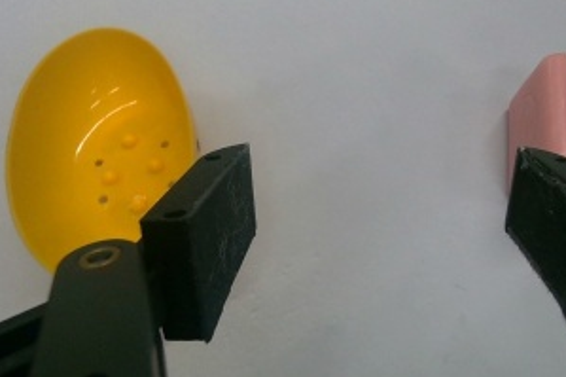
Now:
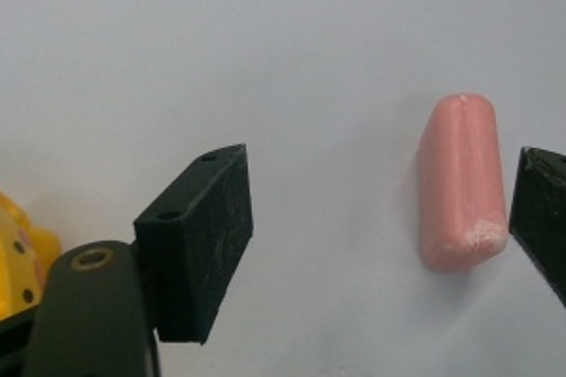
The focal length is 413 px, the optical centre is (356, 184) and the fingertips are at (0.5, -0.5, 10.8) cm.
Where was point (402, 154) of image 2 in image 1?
[493, 111]
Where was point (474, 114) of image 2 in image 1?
out of view
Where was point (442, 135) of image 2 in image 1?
[546, 83]
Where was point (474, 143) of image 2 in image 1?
out of view
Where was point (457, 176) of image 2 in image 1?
[562, 113]
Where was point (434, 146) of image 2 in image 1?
[537, 93]
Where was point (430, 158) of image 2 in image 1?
[532, 103]
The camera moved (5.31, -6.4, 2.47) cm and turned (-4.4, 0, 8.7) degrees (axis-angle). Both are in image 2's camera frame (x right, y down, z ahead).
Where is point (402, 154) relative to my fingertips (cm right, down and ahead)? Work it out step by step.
Match in image 1: (493, 111)
Lens distortion: small
With the camera's turn undone = (493, 111) rotated by (4.4, 0, -8.7) degrees = (480, 57)
Disparity in y = 57 - 154 = -97 px
Pixels from centre = 57 - 184 = -127 px
Depth = (focal length · move down - pixels from centre · move ahead) / disparity = (413 · (-6.4) - (-127) · 2.47) / (-97) = (-2643.2 - (-313.69)) / (-97) = -2329.51 / (-97) = 24.0 cm
Right of the camera = (x - centre x) · depth / focal length = (402 - 356) · 24.0 / 413 = 2.7 cm
Down from the camera = (y - centre y) · depth / focal length = (154 - 184) · 24.0 / 413 = -1.7 cm
From the fingertips = (right, down, depth) - fingertips = (2.7, -1.7, 24.0) - (0.5, -0.5, 10.8) = (2.2, -1.2, 13.2) cm
Would closing now pinch that exact spot? no
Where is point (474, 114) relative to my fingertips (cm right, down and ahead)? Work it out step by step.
Match in image 1: out of view, so can't triangulate
Depth by eye ≈ 19.0 cm
Right of the camera = (x - centre x) · depth / focal length = (474 - 356) · 19.0 / 413 = 5.4 cm
Down from the camera = (y - centre y) · depth / focal length = (114 - 184) · 19.0 / 413 = -3.2 cm
From the fingertips = (right, down, depth) - fingertips = (5.4, -3.2, 19.0) - (0.5, -0.5, 10.8) = (4.9, -2.7, 8.2) cm
Would closing now pinch that exact spot? no
